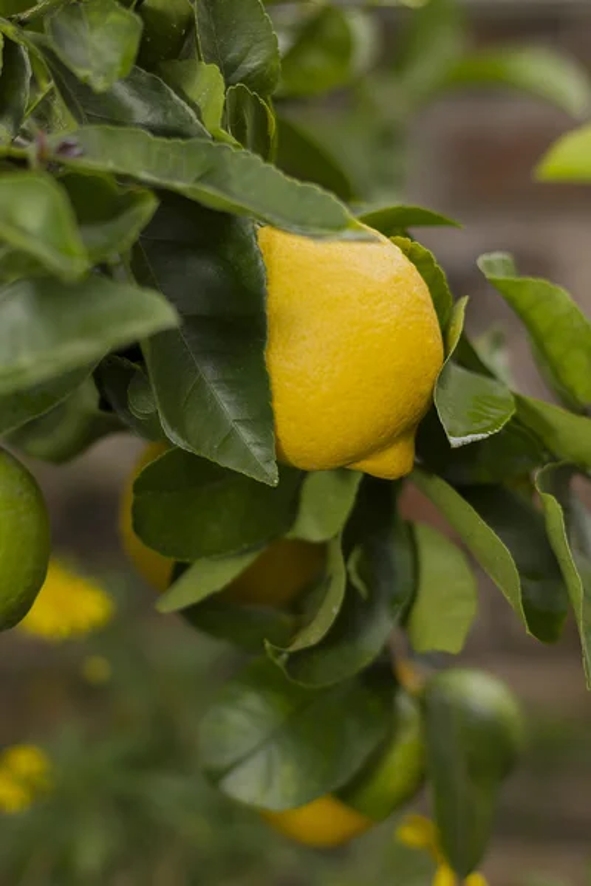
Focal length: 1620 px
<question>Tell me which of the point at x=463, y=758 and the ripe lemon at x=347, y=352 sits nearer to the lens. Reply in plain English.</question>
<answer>The ripe lemon at x=347, y=352.</answer>
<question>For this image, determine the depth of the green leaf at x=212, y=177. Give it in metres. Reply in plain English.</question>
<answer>Around 0.480 m.</answer>
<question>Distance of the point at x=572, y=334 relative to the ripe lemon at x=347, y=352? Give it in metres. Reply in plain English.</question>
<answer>Straight line: 0.127 m.</answer>
